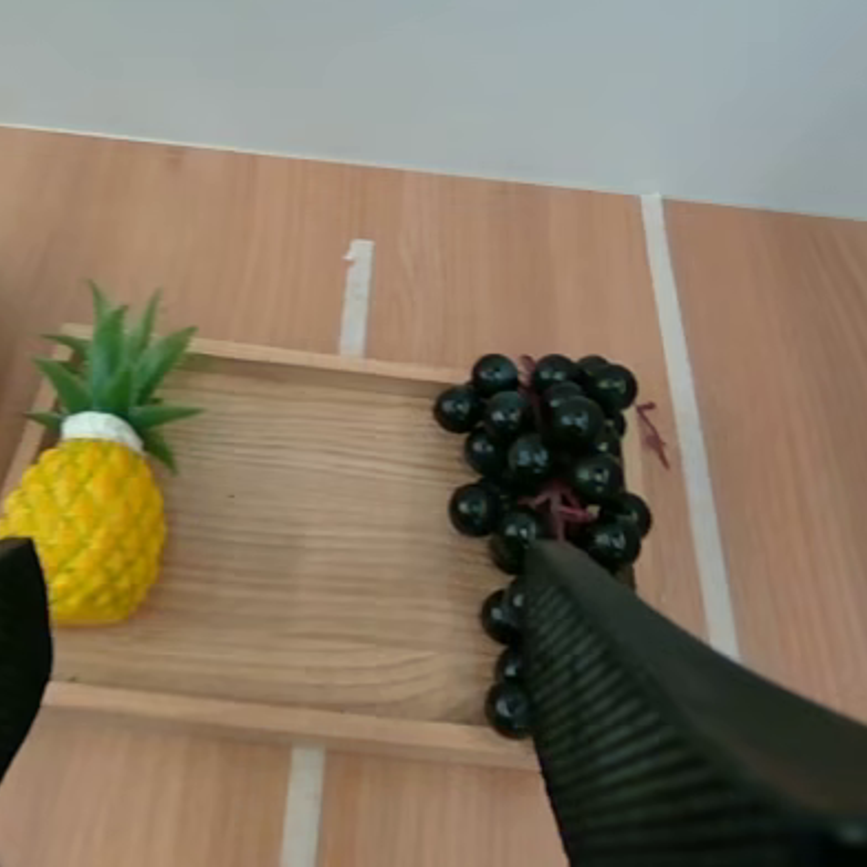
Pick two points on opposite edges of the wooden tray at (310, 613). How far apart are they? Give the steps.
Real span: about 15.9 cm
Edge pixels: (289, 739), (337, 357)
Span in pixels = sqrt((337 - 289)^2 + (739 - 357)^2) = 385 px
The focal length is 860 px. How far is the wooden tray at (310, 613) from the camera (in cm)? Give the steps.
Depth = focal length * real span / span in pixels = 860 * 15.9 / 385 = 35.5 cm
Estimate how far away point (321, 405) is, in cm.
39.1
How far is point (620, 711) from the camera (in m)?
0.082
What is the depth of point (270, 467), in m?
0.372
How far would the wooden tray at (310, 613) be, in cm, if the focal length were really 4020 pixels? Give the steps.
Depth = focal length * real span / span in pixels = 4020 * 15.9 / 385 = 166.0 cm
